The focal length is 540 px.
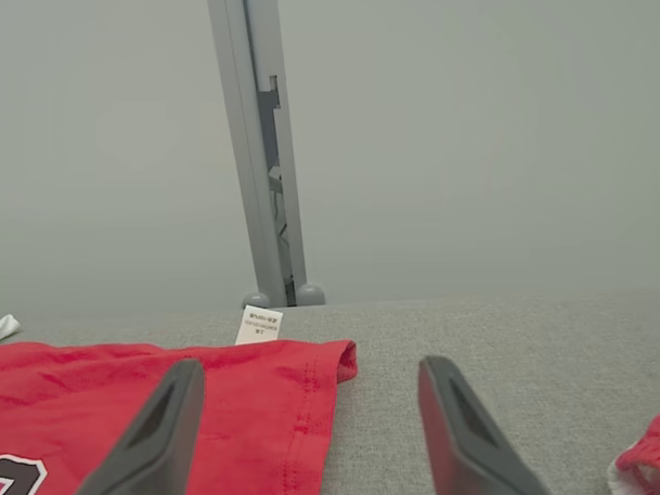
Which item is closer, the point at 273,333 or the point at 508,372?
the point at 508,372

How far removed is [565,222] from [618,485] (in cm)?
51.1

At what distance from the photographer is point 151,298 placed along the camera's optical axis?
0.713 meters

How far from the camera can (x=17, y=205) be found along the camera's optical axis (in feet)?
2.205

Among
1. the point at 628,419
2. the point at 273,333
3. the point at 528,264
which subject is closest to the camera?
the point at 628,419

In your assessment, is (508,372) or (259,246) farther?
(259,246)

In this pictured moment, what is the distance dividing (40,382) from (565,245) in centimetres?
60.5

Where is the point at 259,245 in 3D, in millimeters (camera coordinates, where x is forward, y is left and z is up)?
(693, 91, 3)

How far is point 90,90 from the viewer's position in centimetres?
62.9

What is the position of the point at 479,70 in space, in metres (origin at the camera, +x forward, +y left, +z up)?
(0.620, -0.161, 0.189)

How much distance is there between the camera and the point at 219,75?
0.626 metres

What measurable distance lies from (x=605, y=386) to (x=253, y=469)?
194 millimetres

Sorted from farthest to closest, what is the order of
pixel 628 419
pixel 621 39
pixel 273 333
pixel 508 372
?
pixel 621 39, pixel 273 333, pixel 508 372, pixel 628 419

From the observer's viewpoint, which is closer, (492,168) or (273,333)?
(273,333)

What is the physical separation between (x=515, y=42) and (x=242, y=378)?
498 millimetres

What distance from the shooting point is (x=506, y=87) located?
62.4 cm

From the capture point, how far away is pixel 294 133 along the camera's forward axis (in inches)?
25.65

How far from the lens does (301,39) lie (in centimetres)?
61.9

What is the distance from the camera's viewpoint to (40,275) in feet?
2.305

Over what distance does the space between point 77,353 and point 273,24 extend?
1.417 feet

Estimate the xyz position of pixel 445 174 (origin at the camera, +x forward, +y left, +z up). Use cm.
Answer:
(65.9, -13.6, 8.4)

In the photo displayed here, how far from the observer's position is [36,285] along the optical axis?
707mm

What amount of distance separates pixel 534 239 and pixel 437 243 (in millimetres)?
118
